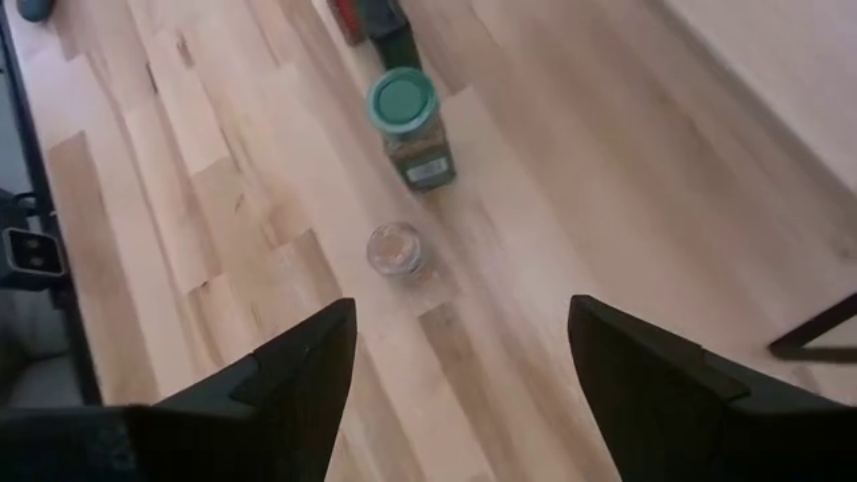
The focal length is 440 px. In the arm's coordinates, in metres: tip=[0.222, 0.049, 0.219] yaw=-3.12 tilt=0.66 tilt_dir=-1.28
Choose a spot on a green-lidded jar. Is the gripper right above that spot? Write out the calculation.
Green-lidded jar: at (403, 101)
Spot straight below the gripper: (500, 347)
Gap right in the image ≈ -0.048 m
Gap up in the image ≈ 0.143 m
Image right, in the arm's axes = (cos(yaw), sin(yaw)) = (cos(-3.12), sin(-3.12)) = (-1.000, -0.022)
Image up, in the arm's axes = (-sin(yaw), cos(yaw)) = (0.022, -1.000)
Move = gap right × image right + gap up × image up = -0.048 × (-1.000, -0.022) + 0.143 × (0.022, -1.000) = (0.051, -0.142) m
Goal = tip + move = (0.222, 0.049) + (0.051, -0.142) = (0.273, -0.093) m
Distance to move = √(0.051² + (-0.142)²) = 0.151 m
Lined up (within 0.02 m)? 0.151 ≥ 0.02, so no
